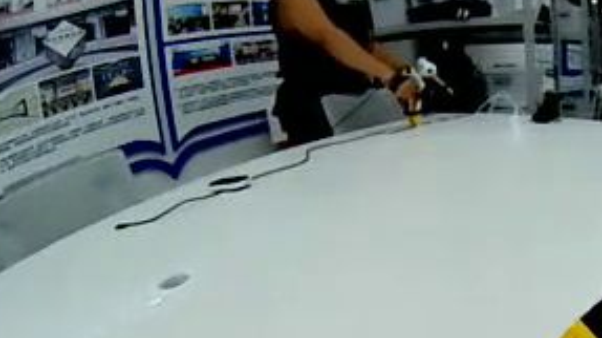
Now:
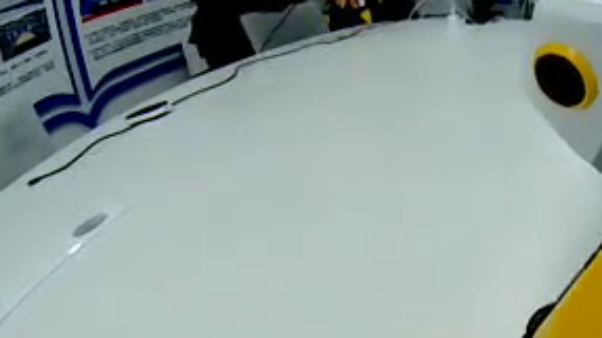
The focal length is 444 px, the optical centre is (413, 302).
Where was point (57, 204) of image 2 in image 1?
[142, 255]
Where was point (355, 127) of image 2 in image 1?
[402, 230]
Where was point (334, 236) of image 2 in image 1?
[364, 325]
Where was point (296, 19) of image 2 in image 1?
[373, 104]
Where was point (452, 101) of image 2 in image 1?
[489, 212]
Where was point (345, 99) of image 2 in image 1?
[400, 200]
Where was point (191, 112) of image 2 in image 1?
[269, 189]
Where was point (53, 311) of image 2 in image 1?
out of view
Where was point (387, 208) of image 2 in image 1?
[408, 308]
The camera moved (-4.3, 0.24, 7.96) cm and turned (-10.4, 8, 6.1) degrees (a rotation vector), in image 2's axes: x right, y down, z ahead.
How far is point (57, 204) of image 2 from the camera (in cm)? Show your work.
Same point in image 1: (142, 255)
Lens distortion: too large to triangulate
Depth by eye ≈ 42.0 cm
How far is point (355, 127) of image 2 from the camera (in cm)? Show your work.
Same point in image 1: (402, 230)
Lens distortion: too large to triangulate
Depth by eye ≈ 43.9 cm
